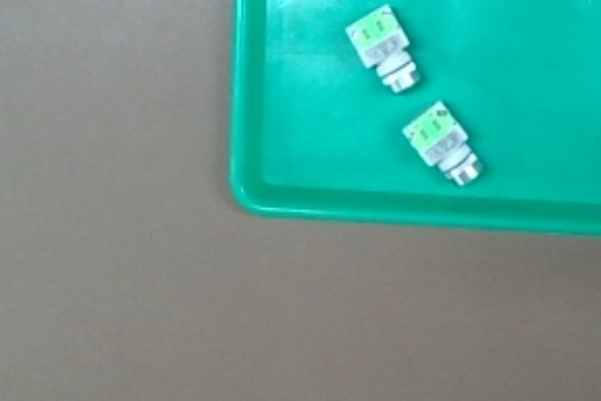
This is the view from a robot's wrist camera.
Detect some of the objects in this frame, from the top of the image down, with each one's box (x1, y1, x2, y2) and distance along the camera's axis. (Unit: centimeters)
1. white green connector: [345, 4, 420, 93]; 59.8 cm
2. white green connector: [403, 102, 482, 187]; 61.0 cm

